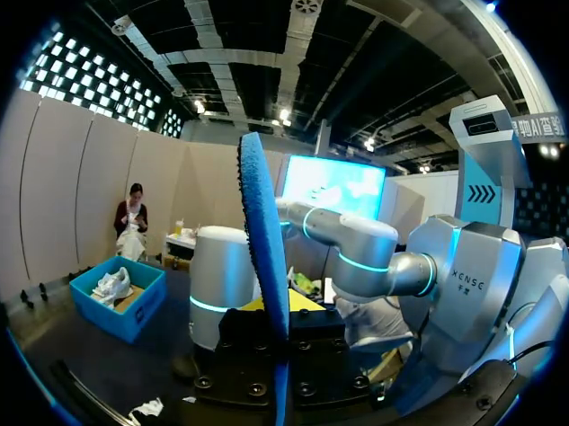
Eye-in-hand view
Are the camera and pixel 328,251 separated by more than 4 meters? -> No.
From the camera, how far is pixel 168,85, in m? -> 4.514 meters.
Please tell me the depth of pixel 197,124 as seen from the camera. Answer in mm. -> 6672 millimeters.
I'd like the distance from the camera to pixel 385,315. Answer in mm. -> 758 millimeters.
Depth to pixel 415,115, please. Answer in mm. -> 4004 millimeters.
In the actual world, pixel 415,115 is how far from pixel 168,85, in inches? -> 311.6 inches.
